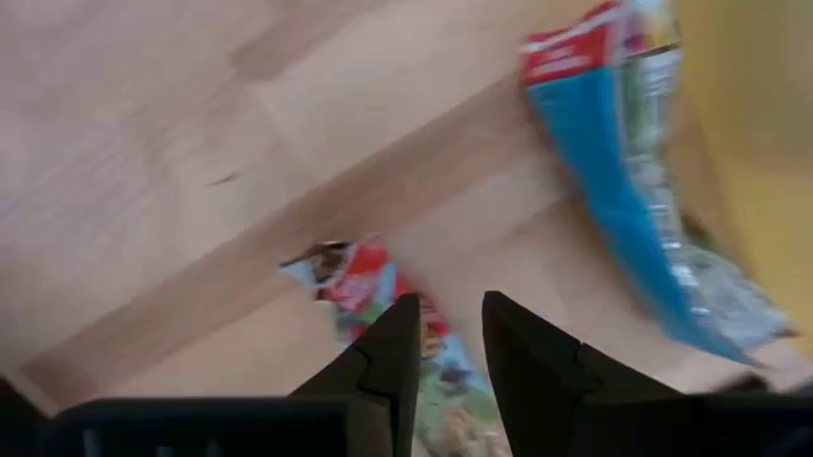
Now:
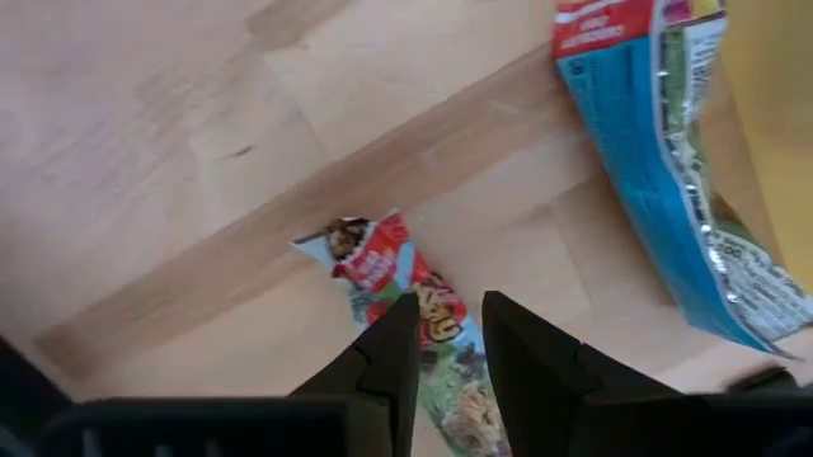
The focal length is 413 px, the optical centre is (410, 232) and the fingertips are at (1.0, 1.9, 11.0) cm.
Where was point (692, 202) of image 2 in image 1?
[659, 220]
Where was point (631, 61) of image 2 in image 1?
[596, 89]
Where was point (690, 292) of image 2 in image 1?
[663, 305]
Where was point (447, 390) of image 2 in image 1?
[432, 407]
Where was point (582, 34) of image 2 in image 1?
[551, 63]
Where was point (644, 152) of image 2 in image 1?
[613, 173]
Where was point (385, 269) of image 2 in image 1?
[367, 291]
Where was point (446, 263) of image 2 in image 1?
[427, 283]
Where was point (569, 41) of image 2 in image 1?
[540, 69]
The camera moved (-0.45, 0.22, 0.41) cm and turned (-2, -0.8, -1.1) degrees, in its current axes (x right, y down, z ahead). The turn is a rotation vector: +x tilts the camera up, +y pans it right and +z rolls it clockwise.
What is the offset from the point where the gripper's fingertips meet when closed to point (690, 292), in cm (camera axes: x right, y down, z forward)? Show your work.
Same point in image 1: (663, 305)
Lens distortion: small
With the camera's turn undone = (663, 305) rotated by (2, 0.8, 1.1) degrees = (668, 296)
Parallax in x = 668 - 690 = -22 px
Pixels from centre = 668 - 410 = 258 px
Depth = (focal length × move right - pixels from centre × move ahead) / parallax = (413 × (-0.45) - 258 × 0.41) / (-22) = (-185.85 - 105.78) / (-22) = -291.63 / (-22) = 13.3 cm
Right of the camera = (x - centre x) × depth / focal length = (690 - 410) × 13.3 / 413 = 9.0 cm
Down from the camera = (y - centre y) × depth / focal length = (292 - 232) × 13.3 / 413 = 1.9 cm
Offset = (right, down, depth) - fingertips = (9.0, 1.9, 13.3) - (1.0, 1.9, 11.0) = (8.0, 0.0, 2.3) cm
Between the fingers? no
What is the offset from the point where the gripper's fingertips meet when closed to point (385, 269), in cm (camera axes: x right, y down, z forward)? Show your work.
Same point in image 1: (367, 291)
Lens distortion: small
With the camera's turn undone = (367, 291) rotated by (2, 0.8, 1.1) degrees = (372, 276)
Parallax in x = 372 - 385 = -13 px
Pixels from centre = 372 - 410 = -38 px
Depth = (focal length × move right - pixels from centre × move ahead) / parallax = (413 × (-0.45) - (-38) × 0.41) / (-13) = (-185.85 - (-15.58)) / (-13) = -170.27 / (-13) = 13.1 cm
Right of the camera = (x - centre x) × depth / focal length = (385 - 410) × 13.1 / 413 = -0.8 cm
Down from the camera = (y - centre y) × depth / focal length = (269 - 232) × 13.1 / 413 = 1.2 cm
Offset = (right, down, depth) - fingertips = (-0.8, 1.2, 13.1) - (1.0, 1.9, 11.0) = (-1.8, -0.7, 2.1) cm
Between the fingers? no
